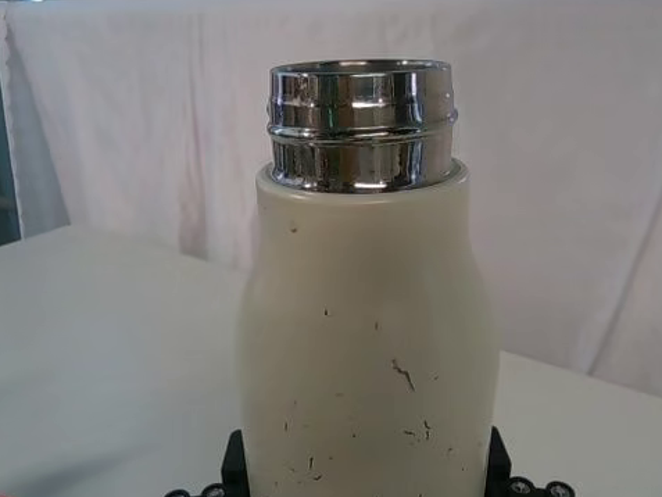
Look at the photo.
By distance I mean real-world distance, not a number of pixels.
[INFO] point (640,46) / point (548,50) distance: 69 millimeters.
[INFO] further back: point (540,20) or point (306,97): Point (540,20).
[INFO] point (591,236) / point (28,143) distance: 859 millimeters.
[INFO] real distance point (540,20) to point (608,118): 100 millimeters.
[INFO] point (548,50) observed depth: 456 millimeters.
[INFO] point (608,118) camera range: 444 millimeters.
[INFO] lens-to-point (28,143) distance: 906 millimeters.
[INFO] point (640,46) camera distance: 418 millimeters.
